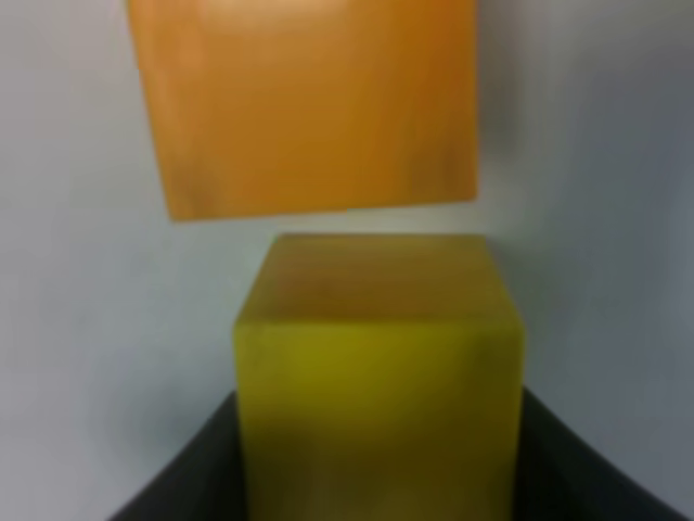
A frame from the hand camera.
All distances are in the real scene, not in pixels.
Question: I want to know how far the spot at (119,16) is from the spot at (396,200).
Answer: 6.1 centimeters.

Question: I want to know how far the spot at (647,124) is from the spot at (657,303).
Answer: 3.6 centimeters.

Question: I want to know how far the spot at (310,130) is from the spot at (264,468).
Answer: 5.4 centimeters.

